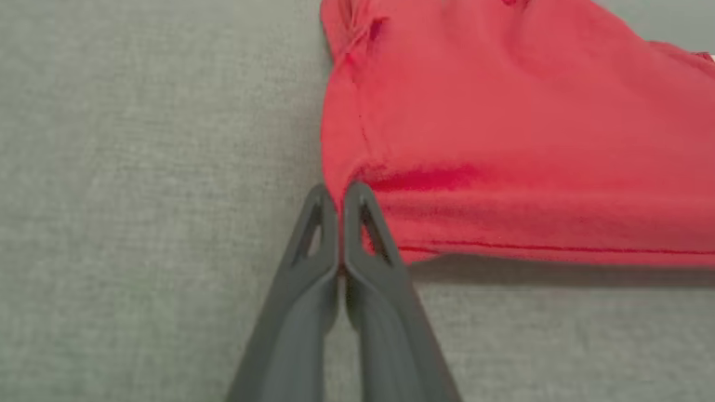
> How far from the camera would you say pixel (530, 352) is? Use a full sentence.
The camera is separated from pixel (530, 352) by 130 mm.
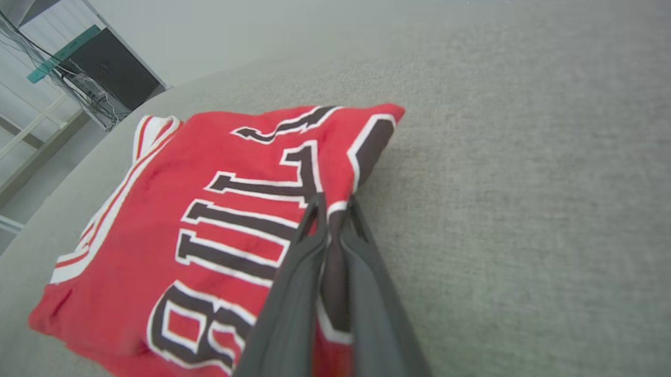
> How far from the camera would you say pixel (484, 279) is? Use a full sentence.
The camera is separated from pixel (484, 279) by 97 mm.
